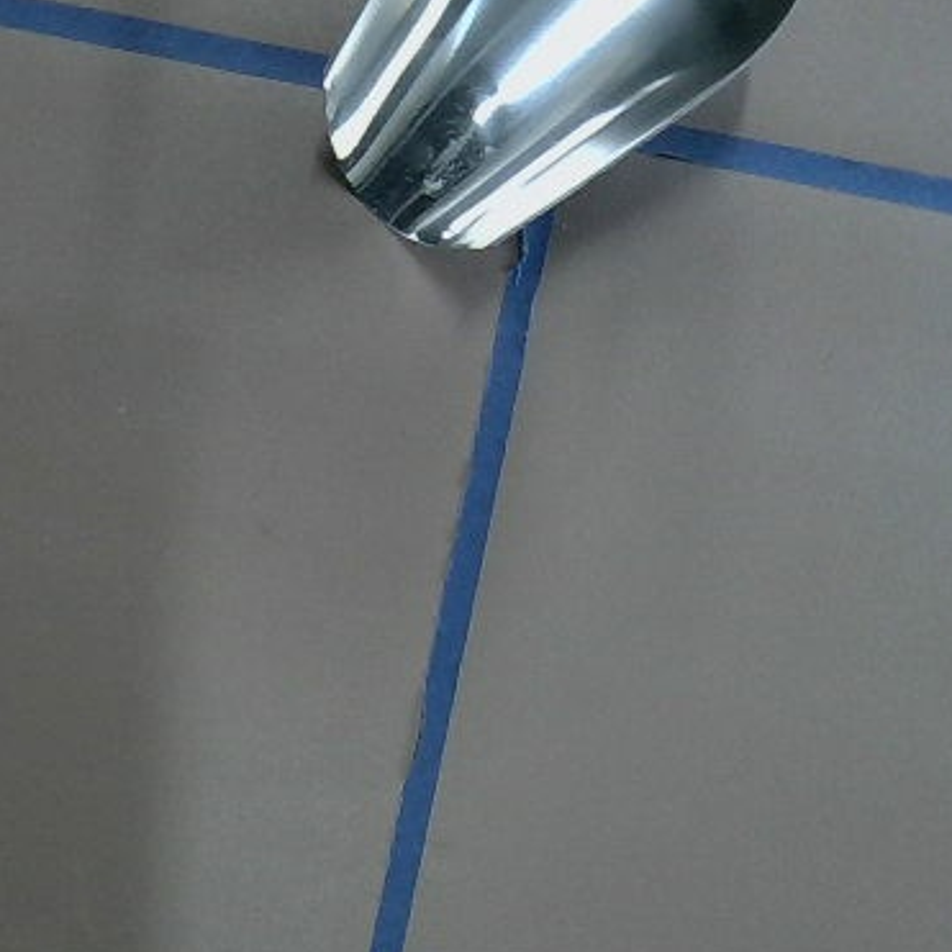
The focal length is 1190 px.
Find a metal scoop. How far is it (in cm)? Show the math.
Location: (532, 37)
Edge pixels: (329, 73), (735, 73)
Size in pixels = 735 − 329 = 406 px
True size ≈ 11.2 cm
Distance from the camera = focal length × true size / size in pixels = 1190 × 11.2 / 406 = 32.8 cm
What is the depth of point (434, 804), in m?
0.373
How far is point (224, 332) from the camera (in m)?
0.362
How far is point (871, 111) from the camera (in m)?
0.358
